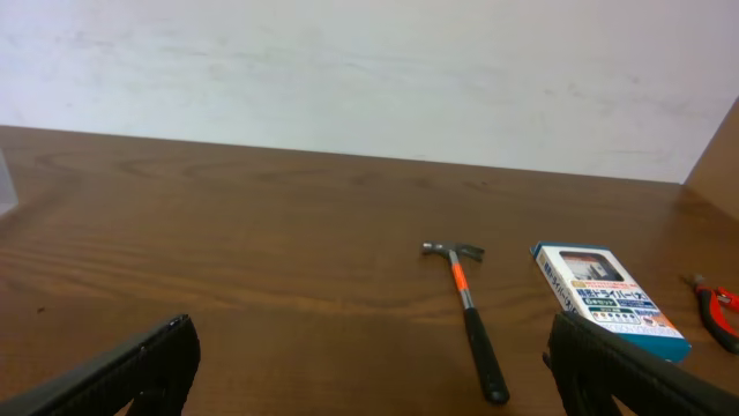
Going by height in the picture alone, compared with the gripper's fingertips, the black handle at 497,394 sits lower.
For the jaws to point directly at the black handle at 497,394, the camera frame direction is down.
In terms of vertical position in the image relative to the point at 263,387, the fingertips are further up.
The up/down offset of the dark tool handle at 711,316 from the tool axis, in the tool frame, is 165 mm down.
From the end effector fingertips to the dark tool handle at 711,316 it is 414 mm.
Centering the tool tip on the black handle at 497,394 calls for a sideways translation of 92 mm right.
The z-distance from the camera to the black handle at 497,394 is 262 mm.
